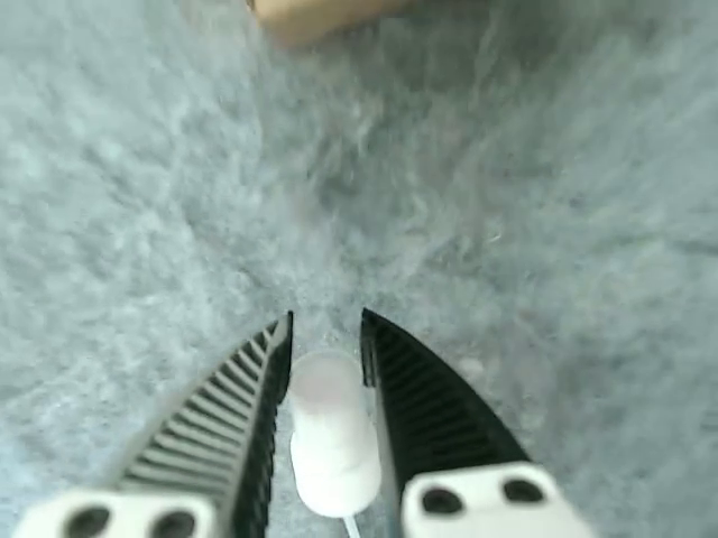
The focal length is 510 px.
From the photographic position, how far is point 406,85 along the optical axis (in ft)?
0.470

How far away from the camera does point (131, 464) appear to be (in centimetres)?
8.4

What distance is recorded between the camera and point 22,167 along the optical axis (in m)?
0.158

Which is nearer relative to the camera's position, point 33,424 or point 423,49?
point 423,49

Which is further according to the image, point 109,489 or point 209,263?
point 209,263

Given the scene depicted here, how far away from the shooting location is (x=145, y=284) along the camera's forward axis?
169 mm

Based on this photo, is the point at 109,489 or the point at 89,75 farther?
the point at 89,75

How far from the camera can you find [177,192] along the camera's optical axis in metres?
0.158

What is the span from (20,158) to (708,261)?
0.712ft

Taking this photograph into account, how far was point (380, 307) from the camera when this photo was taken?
169 millimetres

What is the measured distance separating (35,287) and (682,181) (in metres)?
0.209

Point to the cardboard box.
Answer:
(314, 15)

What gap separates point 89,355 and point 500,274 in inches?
5.70

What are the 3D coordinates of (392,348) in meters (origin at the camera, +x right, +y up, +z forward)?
(0.008, -0.018, 0.121)

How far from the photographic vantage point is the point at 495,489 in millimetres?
76

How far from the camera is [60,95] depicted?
0.491ft

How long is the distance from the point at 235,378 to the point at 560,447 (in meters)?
0.133

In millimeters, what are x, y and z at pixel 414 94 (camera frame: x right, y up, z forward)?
(16, 51, 144)
